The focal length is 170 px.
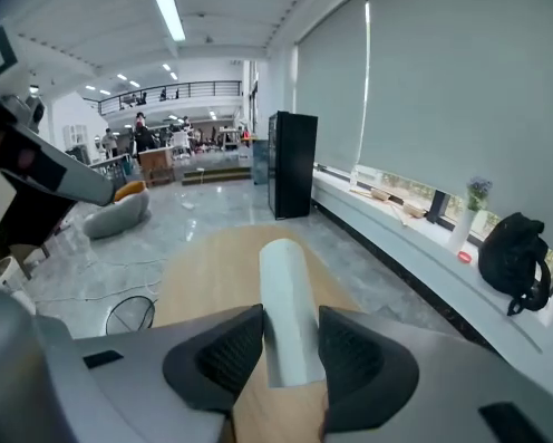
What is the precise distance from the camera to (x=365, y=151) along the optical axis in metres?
1.407

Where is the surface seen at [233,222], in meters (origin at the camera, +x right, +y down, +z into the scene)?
(-0.456, 0.011, 1.777)

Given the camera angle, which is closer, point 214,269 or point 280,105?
point 214,269

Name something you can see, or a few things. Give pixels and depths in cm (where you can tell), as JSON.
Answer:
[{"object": "tube", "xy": [287, 307], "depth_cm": 10.0}, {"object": "black backpack", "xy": [514, 260]}]

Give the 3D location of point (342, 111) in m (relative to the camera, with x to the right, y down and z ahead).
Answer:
(0.706, -1.226, 1.591)

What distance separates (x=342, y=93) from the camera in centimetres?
151.8

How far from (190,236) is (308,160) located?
1361 mm

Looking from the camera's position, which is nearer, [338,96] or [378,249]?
[378,249]

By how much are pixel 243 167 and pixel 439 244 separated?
3.718 m

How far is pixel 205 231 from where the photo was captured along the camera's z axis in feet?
5.289

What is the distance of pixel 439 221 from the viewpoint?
87.2 cm

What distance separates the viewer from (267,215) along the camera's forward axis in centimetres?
193.2

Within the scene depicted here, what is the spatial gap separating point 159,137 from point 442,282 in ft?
22.279

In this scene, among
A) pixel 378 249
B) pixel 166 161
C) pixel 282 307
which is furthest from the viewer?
pixel 166 161

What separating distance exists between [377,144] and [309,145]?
0.629 m

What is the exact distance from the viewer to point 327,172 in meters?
2.256

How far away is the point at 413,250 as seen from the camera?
2.848 feet

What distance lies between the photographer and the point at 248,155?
3742 millimetres
